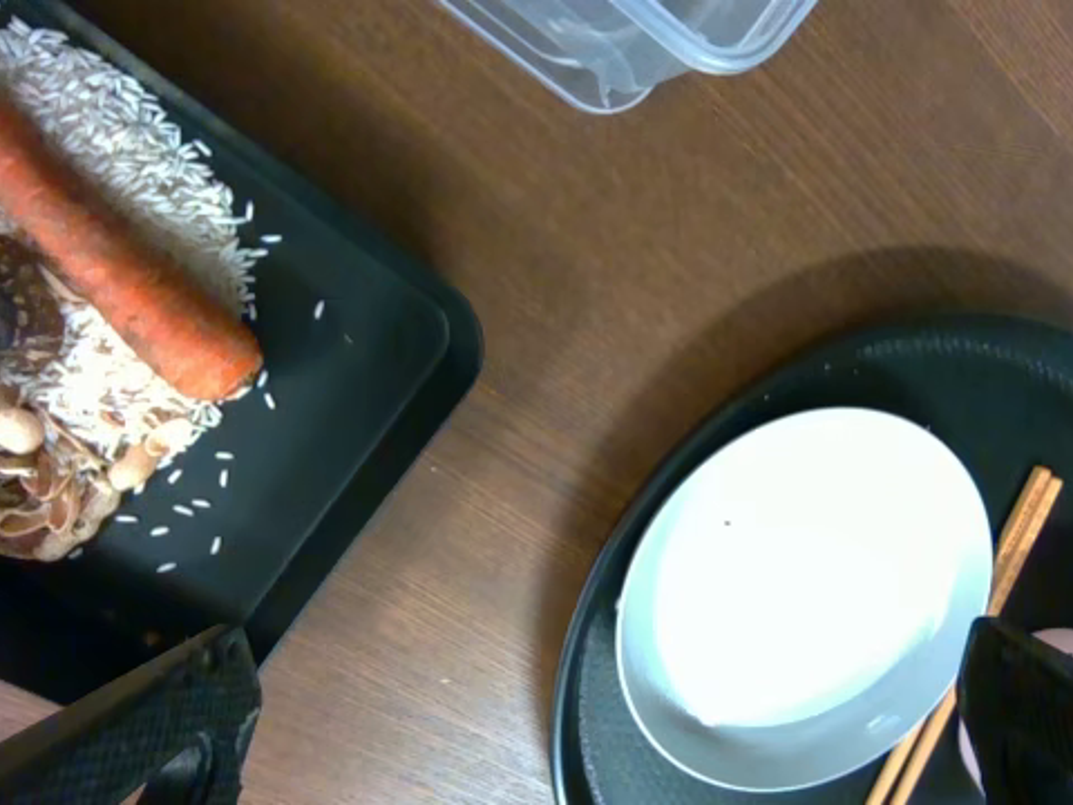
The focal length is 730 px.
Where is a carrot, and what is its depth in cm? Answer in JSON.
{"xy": [173, 323], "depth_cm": 22.5}
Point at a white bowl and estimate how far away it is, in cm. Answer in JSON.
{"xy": [808, 582], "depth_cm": 34.3}
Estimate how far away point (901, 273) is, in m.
0.328
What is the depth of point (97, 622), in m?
0.268
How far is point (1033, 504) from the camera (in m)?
0.364
